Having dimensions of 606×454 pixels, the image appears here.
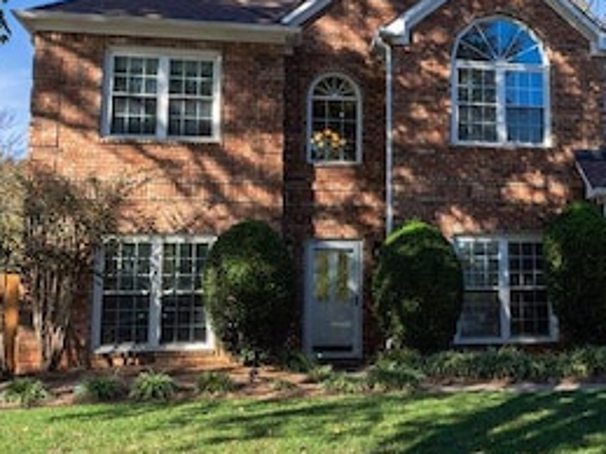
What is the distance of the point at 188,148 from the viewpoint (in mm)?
15228

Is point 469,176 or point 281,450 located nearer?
point 281,450

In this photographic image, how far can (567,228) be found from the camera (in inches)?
539

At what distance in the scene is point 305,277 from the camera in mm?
15388

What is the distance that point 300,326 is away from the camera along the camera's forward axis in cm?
1517

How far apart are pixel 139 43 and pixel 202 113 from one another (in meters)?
1.57

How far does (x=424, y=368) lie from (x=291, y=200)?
444cm

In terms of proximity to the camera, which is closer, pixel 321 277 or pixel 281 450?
pixel 281 450

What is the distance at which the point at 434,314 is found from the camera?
13644 mm

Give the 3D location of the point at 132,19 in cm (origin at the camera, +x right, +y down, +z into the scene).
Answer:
(-277, -346, 1489)

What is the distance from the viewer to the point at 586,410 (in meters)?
9.59

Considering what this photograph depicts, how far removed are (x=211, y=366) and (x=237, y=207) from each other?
2.68 m

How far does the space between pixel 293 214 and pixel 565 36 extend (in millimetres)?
6025

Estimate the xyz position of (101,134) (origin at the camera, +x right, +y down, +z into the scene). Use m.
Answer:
(-3.28, -1.57, 15.14)

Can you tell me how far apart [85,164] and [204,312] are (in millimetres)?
3136

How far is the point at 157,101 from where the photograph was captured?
15.3 meters

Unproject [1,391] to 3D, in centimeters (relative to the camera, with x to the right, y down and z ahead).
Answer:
(-380, 211, 1204)

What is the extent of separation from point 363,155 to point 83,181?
475 cm

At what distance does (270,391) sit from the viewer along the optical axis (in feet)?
38.7

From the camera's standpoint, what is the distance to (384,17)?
16117 millimetres

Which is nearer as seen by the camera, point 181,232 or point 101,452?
point 101,452
